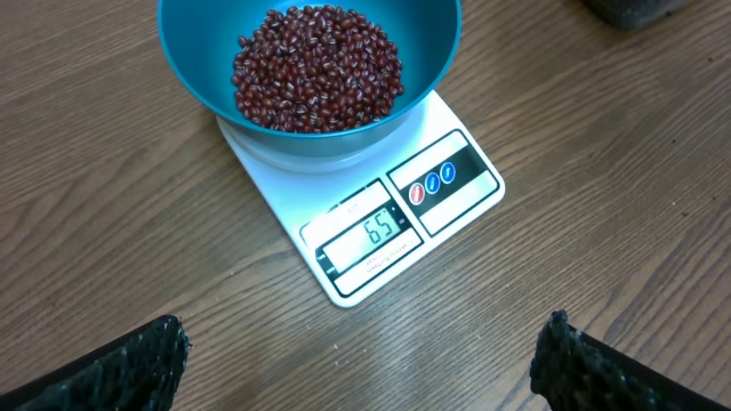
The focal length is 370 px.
Q1. How distant is the spot at pixel x=499, y=210 from the spot at pixel x=639, y=385? Give it in centimeters.
A1. Straight-line distance, the spot at pixel x=639, y=385 to the spot at pixel x=499, y=210: 22.8 centimetres.

Q2. depth of the spot at pixel x=689, y=150 relative to the spot at pixel x=61, y=297, how much more
Give it in centimeters.
A2. Along the viewing axis, the spot at pixel x=689, y=150 lies beyond the spot at pixel x=61, y=297 by 6.4 centimetres.

Q3. Camera distance of the spot at pixel x=115, y=309? Give it in centimeters.
A3. From the lens, the spot at pixel x=115, y=309 is about 24.6 centimetres away.

Q4. From this vantage point, how far off is the spot at pixel x=499, y=210? Give it in centimeters.
A4. The distance between the lens and the spot at pixel x=499, y=210 is 28.3 centimetres.

Q5. Find out if the spot at pixel x=237, y=344 is farther than 50 centimetres from the camera
Answer yes or no.
A5. no

Q6. Which of the spot at pixel x=639, y=385 or the spot at pixel x=685, y=218 is the shorter distance from the camera?
A6. Of the spot at pixel x=685, y=218 and the spot at pixel x=639, y=385, the one nearer the lens is the spot at pixel x=639, y=385.

Q7. What's the spatial distance between the spot at pixel x=115, y=309 and the spot at pixel x=685, y=218? Give it in centimeters.
A7. Measured in 3D, the distance from the spot at pixel x=115, y=309 to the spot at pixel x=685, y=218 is 42.7 centimetres.

